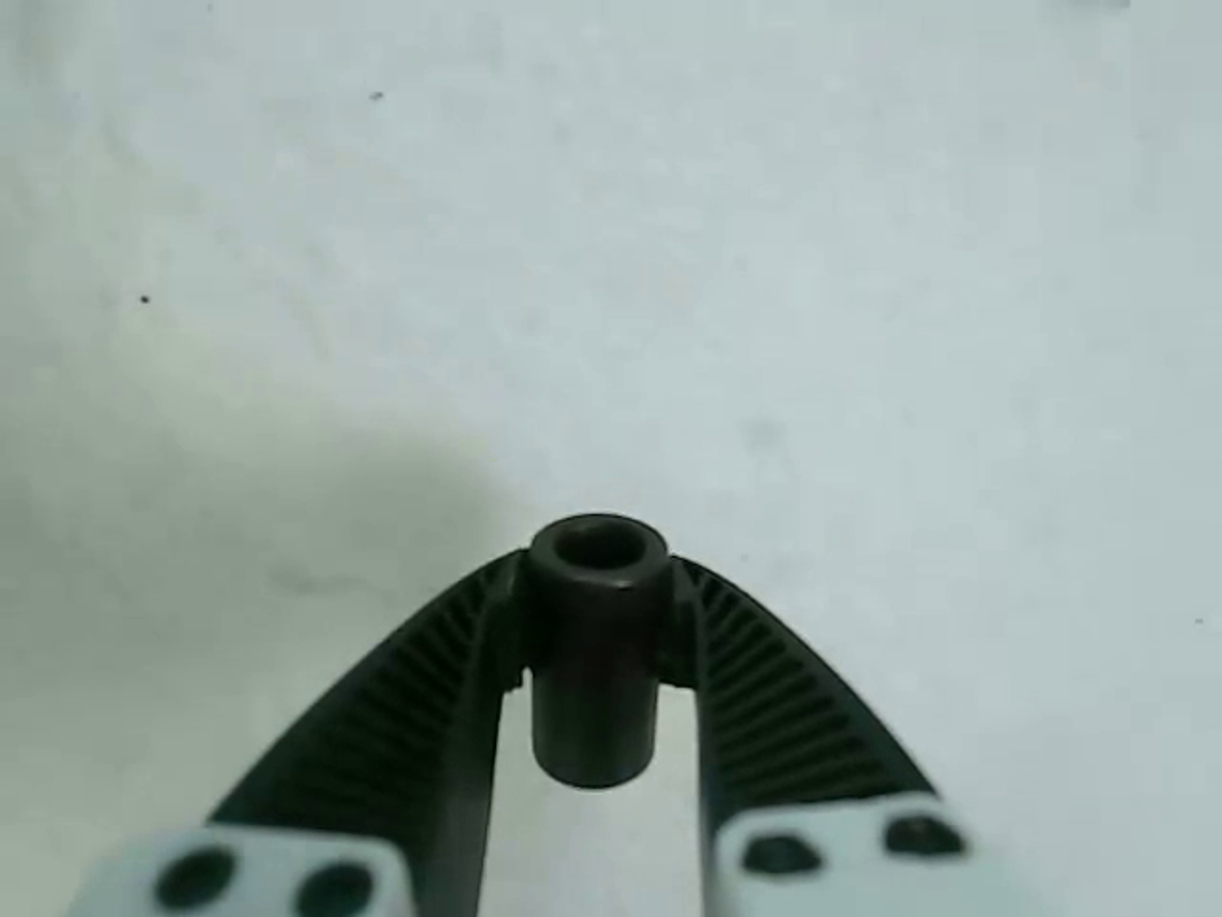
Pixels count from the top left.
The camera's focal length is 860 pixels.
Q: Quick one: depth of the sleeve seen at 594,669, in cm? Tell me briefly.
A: Depth: 12 cm.
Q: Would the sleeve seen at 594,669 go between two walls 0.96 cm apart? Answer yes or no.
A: No.
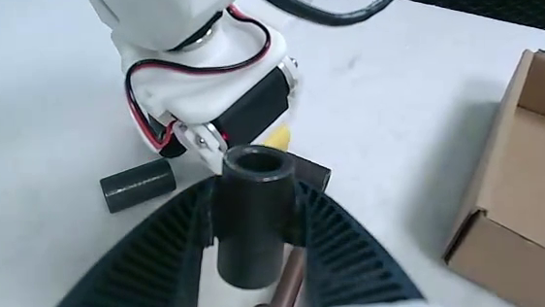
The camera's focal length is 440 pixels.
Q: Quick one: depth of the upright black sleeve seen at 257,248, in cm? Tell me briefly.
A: Depth: 11 cm.
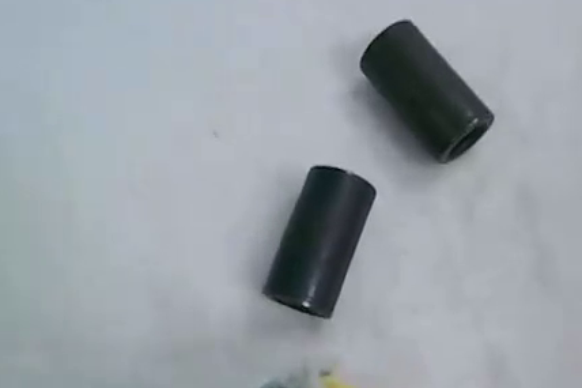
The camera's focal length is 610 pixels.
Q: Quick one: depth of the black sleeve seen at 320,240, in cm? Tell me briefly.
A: Depth: 14 cm.
